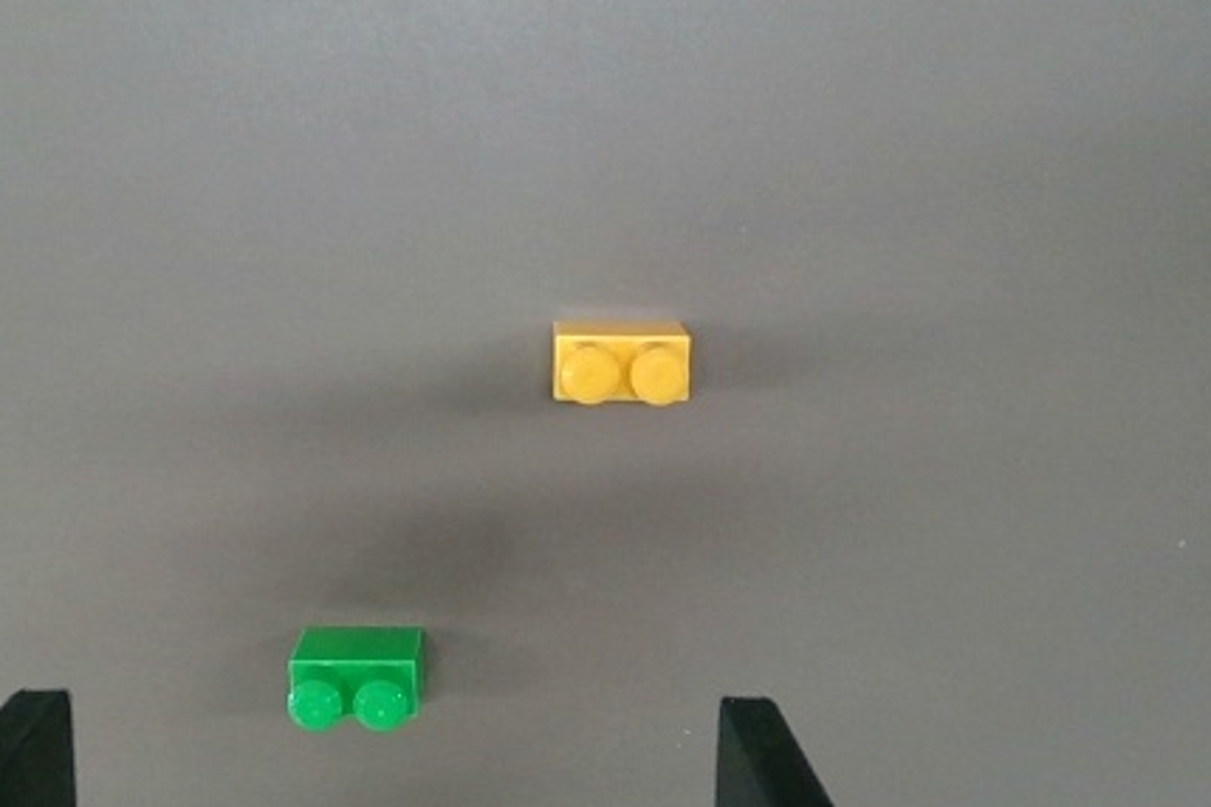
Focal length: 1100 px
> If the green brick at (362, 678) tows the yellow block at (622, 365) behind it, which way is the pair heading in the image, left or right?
left
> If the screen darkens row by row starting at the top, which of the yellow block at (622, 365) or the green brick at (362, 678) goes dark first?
the yellow block
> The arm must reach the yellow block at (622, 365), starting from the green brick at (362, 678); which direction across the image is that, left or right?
right
